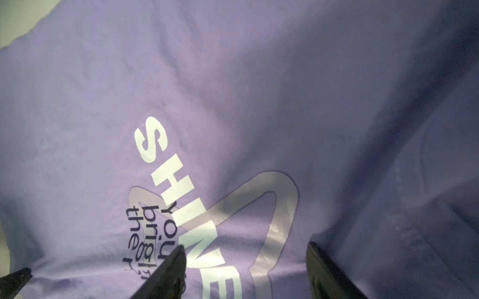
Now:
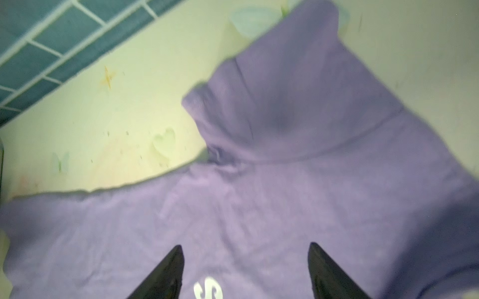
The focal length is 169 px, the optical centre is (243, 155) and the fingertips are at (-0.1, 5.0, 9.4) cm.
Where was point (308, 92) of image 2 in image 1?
out of view
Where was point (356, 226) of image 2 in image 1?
out of view
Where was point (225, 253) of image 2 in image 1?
[166, 74]
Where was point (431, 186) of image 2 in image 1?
out of view
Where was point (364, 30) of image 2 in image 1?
out of view
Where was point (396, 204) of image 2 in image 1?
out of view
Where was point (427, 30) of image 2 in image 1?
out of view
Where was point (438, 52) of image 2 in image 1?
out of view
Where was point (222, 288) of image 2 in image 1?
[166, 129]
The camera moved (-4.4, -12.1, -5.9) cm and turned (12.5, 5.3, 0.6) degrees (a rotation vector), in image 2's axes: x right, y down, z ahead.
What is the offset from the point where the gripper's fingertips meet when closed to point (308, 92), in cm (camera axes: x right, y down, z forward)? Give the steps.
In image 1: out of view, so can't triangulate
Depth by eye: about 16.4 cm
Right of the camera: about 6.3 cm
Down from the camera: about -5.8 cm
From the fingertips = (right, down, depth) - fingertips = (6.3, -5.8, 16.4) - (-0.1, 5.0, 9.4) = (6.4, -10.8, 7.0) cm
Between the fingers? no
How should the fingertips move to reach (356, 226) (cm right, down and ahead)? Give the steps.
In image 1: out of view, so can't triangulate
Depth by eye: about 14.7 cm
Right of the camera: about 9.9 cm
Down from the camera: about 5.7 cm
From the fingertips = (right, down, depth) - fingertips = (9.9, 5.7, 14.7) - (-0.1, 5.0, 9.4) = (10.0, 0.7, 5.3) cm
Between the fingers? no
